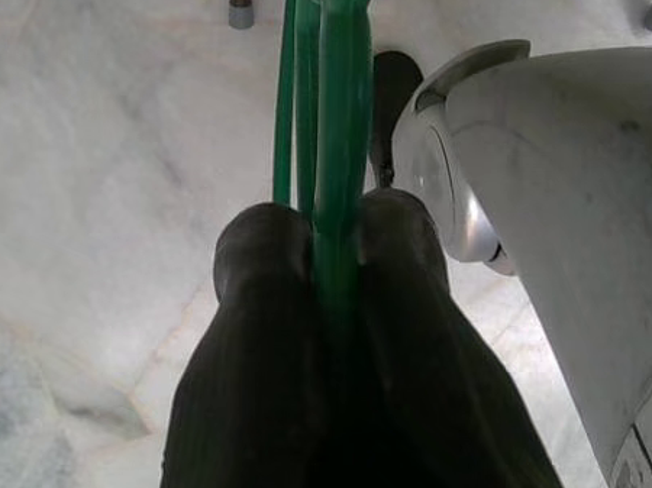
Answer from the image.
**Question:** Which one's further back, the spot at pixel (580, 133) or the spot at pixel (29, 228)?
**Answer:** the spot at pixel (29, 228)

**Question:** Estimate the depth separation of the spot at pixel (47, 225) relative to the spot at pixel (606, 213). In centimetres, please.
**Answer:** 47.6 centimeters

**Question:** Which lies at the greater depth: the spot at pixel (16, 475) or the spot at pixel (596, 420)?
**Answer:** the spot at pixel (16, 475)

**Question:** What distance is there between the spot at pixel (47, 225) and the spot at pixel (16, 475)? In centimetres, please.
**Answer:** 33.0 centimeters

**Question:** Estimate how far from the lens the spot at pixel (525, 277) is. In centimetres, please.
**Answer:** 18.7 centimeters

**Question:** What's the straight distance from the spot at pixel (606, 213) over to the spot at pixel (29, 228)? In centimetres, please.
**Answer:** 62.2 centimeters

